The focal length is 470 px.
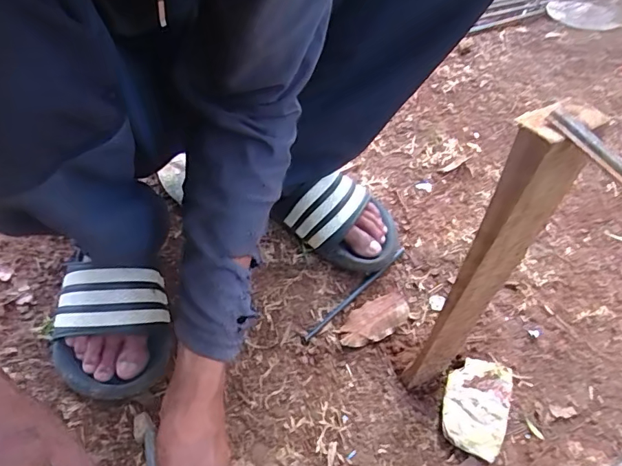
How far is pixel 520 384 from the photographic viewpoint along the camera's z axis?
543 mm

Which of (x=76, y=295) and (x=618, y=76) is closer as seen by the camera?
(x=76, y=295)

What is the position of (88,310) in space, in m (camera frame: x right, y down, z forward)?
(-0.239, 0.083, 0.505)

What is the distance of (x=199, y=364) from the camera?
0.389 metres

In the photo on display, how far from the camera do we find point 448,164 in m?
0.728

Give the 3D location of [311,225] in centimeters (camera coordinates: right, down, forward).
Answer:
(0.0, -1.0, 59.9)

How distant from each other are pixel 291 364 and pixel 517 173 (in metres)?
0.327

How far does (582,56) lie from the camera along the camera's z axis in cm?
92.1

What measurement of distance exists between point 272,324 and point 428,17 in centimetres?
35.8

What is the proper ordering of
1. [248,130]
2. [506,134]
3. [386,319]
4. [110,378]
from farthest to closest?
[506,134] > [386,319] > [110,378] > [248,130]

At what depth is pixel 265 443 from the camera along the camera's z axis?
47.4 centimetres

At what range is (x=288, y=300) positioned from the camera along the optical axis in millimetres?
567

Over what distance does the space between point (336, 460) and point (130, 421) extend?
0.701ft

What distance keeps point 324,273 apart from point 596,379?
1.119 ft

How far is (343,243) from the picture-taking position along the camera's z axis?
59.7 centimetres

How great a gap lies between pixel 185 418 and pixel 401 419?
23.8 centimetres

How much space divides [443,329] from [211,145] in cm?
26.7

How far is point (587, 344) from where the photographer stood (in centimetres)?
57.7

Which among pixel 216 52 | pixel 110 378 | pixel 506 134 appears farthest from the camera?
pixel 506 134

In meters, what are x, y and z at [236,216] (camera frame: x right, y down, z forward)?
(-0.062, -0.013, 0.391)

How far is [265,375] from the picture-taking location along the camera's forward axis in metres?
0.515

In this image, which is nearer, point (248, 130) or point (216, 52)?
point (216, 52)

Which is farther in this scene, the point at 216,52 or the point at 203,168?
the point at 203,168
